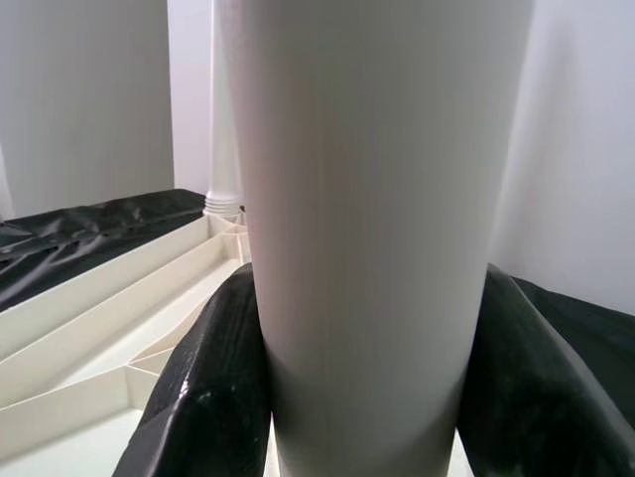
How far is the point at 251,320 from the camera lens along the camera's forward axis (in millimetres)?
65

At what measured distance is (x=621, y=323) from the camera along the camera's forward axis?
0.509 metres

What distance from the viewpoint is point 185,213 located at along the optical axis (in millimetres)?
688

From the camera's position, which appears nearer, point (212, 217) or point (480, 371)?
point (480, 371)

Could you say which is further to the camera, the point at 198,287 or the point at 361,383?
the point at 198,287

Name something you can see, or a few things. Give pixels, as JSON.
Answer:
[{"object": "leg", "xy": [367, 198]}]

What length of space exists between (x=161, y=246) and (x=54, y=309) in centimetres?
15.5

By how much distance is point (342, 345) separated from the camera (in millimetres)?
56

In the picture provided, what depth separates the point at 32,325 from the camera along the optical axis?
324mm

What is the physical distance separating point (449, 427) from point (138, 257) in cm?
44.3

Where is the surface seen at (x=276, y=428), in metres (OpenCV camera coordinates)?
(-0.007, 0.035, 0.071)

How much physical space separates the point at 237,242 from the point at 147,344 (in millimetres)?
252

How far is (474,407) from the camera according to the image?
6.2 cm

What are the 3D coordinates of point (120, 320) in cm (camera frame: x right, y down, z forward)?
(-17.5, 7.9, 35.6)

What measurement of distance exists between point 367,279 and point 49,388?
0.310m

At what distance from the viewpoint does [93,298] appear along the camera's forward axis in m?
0.383

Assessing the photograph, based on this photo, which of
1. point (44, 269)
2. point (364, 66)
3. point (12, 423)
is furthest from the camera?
point (44, 269)

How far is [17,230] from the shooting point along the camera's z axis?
0.565 m
